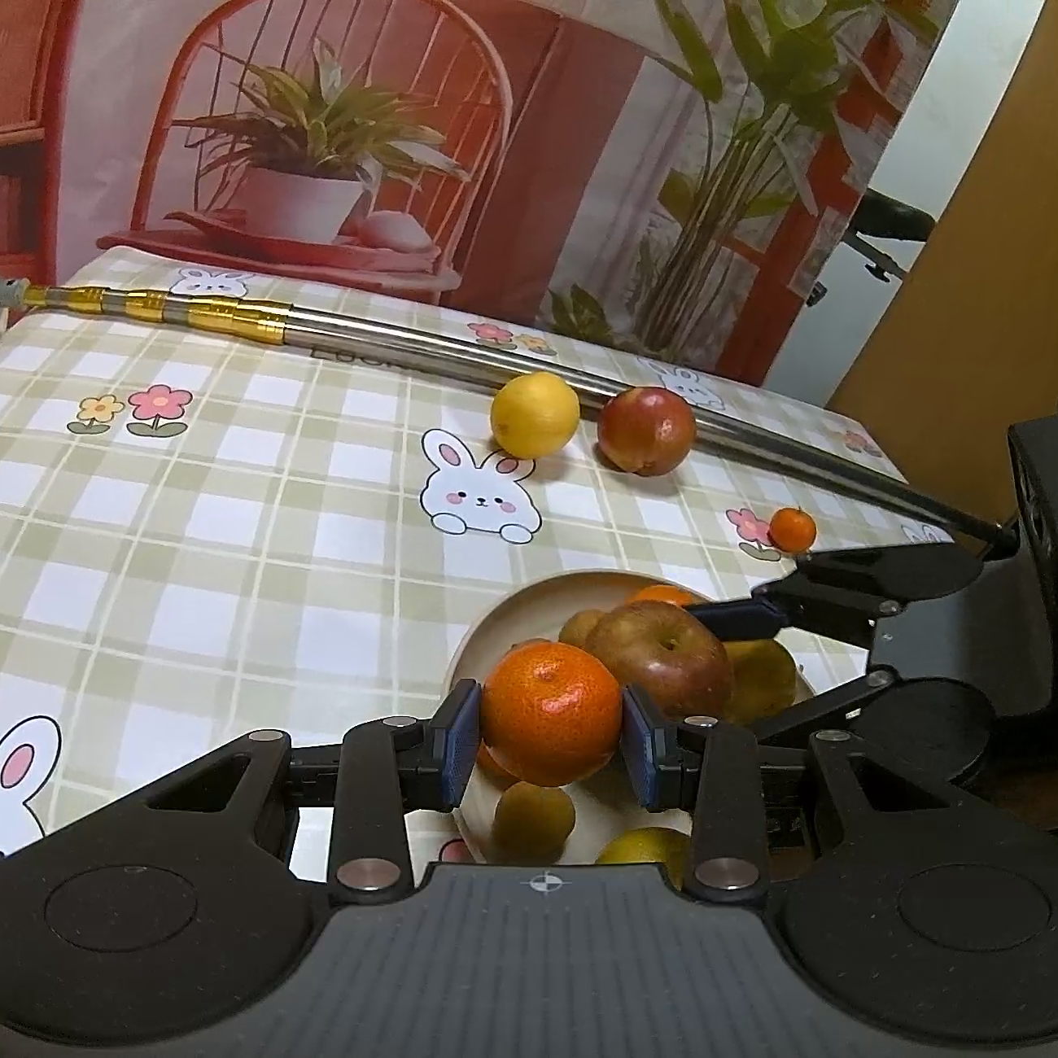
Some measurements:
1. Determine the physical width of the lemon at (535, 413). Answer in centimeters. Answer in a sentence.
The lemon at (535, 413) is approximately 5.6 centimeters in width.
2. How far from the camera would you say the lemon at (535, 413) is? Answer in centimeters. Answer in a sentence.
Along the camera's viewing axis, the lemon at (535, 413) is 36.2 centimeters out.
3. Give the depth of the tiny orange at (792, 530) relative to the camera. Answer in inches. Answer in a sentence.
The tiny orange at (792, 530) is at a depth of 16.3 inches.
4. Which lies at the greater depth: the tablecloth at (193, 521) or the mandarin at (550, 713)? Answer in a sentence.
Of the pair the tablecloth at (193, 521) and the mandarin at (550, 713), the one farther out is the tablecloth.
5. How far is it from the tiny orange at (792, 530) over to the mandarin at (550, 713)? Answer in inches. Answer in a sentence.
The distance from the tiny orange at (792, 530) to the mandarin at (550, 713) is 13.2 inches.
